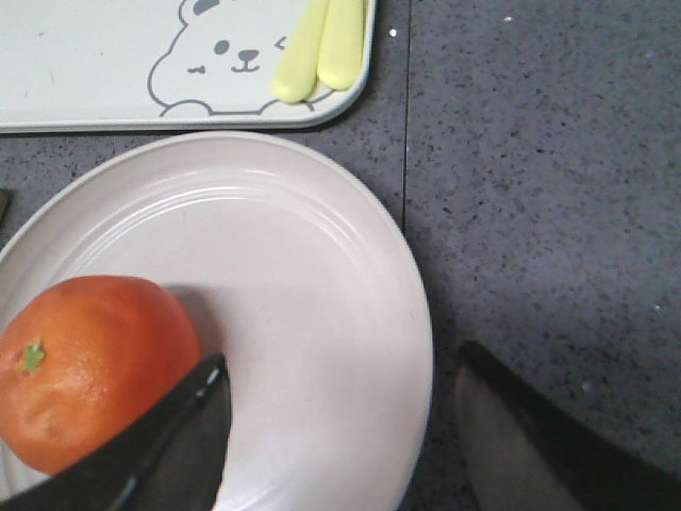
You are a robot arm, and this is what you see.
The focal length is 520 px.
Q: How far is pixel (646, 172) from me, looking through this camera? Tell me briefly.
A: Depth: 8.7 in.
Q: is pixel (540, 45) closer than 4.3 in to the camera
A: no
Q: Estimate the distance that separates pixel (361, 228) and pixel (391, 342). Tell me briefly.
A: About 1.9 in apart.
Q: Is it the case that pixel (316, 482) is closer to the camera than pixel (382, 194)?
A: yes
